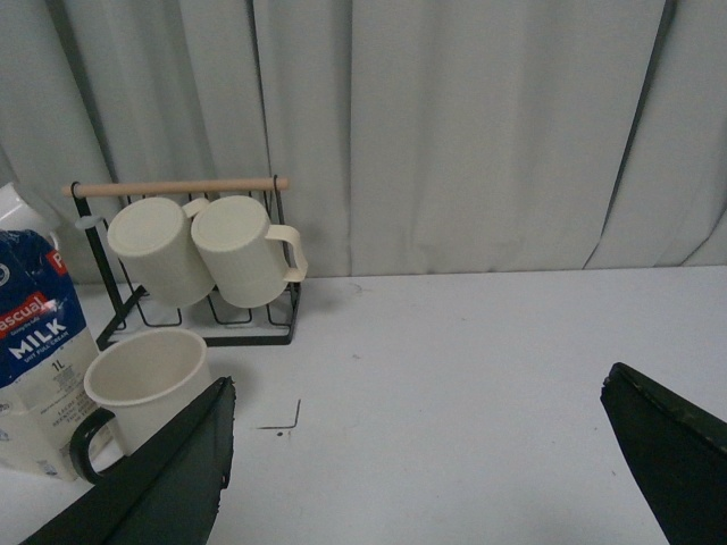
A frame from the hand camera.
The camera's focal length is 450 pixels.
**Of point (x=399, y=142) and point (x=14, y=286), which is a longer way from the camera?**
Point (x=399, y=142).

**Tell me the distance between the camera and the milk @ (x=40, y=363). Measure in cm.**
Approx. 32.3 cm.

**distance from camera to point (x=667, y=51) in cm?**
Approx. 46.7 cm.

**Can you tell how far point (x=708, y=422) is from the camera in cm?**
Approx. 7.7 cm.

